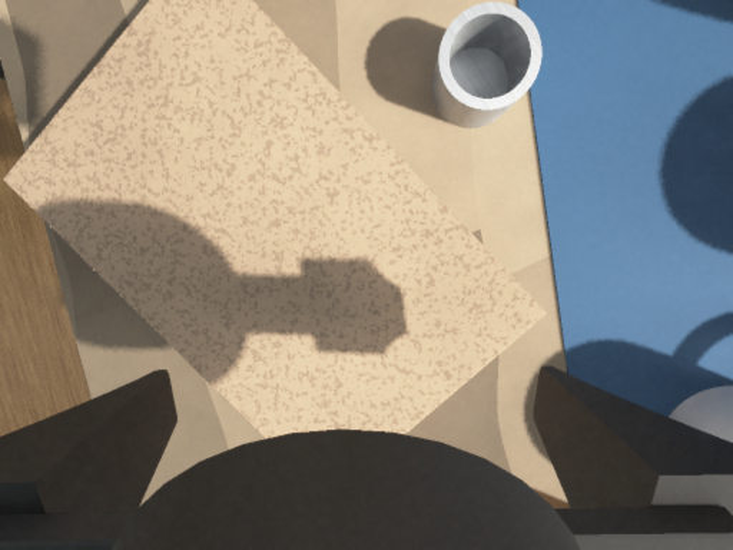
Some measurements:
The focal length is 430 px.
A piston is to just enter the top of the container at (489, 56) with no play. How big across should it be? about 0.029 metres
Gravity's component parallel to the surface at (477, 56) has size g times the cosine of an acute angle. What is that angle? about 89°
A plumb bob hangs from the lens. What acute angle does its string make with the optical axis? about 10°
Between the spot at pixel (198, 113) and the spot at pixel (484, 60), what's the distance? about 0.123 metres
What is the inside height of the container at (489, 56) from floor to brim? about 0.033 metres
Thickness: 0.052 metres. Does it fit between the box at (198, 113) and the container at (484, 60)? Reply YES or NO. NO
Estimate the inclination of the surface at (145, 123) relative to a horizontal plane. about 0°
